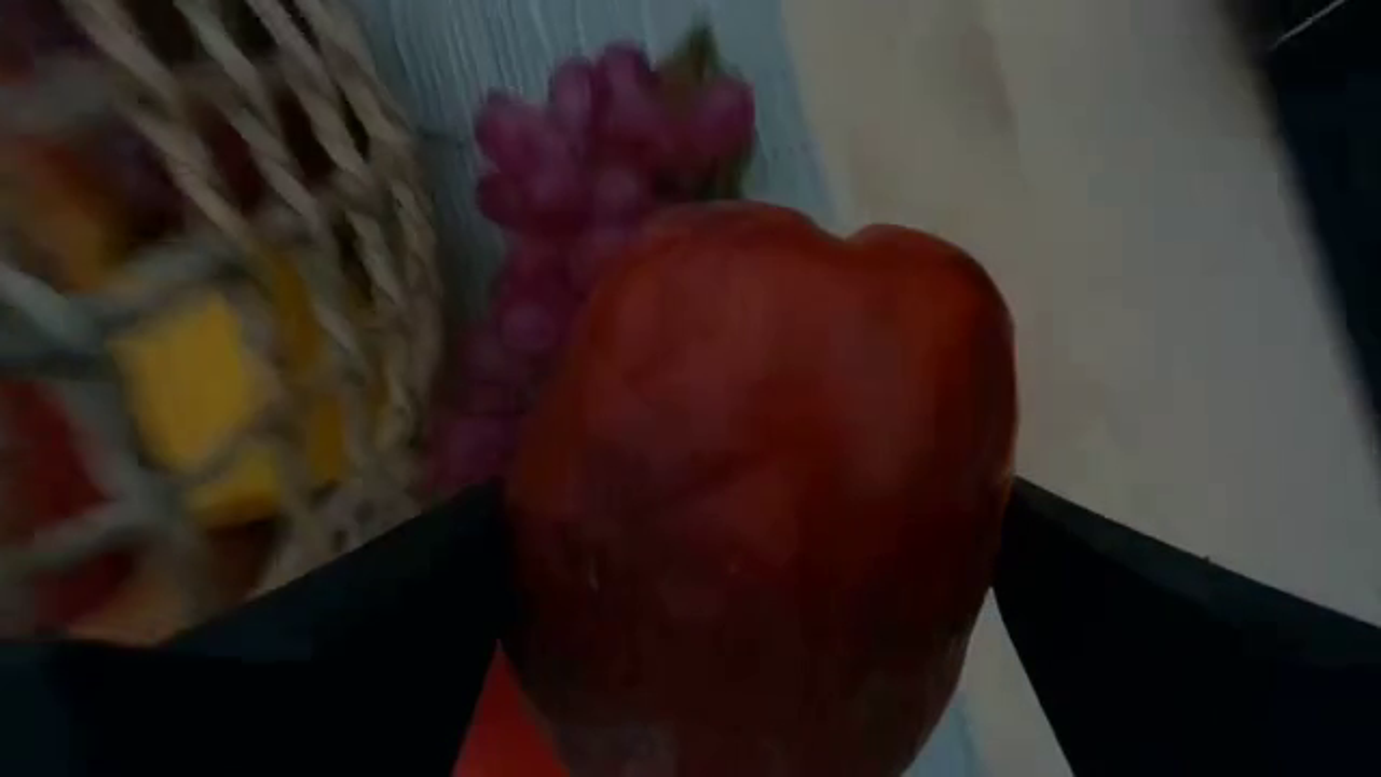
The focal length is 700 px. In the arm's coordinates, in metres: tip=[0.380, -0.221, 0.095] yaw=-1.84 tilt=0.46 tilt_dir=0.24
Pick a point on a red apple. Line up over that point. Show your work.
Red apple: at (756, 475)
Going straight down, the gripper lands at: (760, 517)
Gap right in the image: about 0.005 m
Gap up in the image: about 0.009 m
Image right, in the arm's axes = (cos(yaw), sin(yaw)) = (cos(-1.84), sin(-1.84)) = (-0.266, -0.964)
Image up, in the arm's axes = (-sin(yaw), cos(yaw)) = (0.964, -0.266)
Move = gap right * image right + gap up * image up = 0.005 * (-0.266, -0.964) + 0.009 * (0.964, -0.266) = (0.007, -0.007) m
Goal = tip + move = (0.380, -0.221) + (0.007, -0.007) = (0.387, -0.228) m
Length of the move = sqrt(0.007^2 + (-0.007)^2) = 0.010 m
Lined up before the move (within 0.02 m)? 0.010 < 0.02, so yes
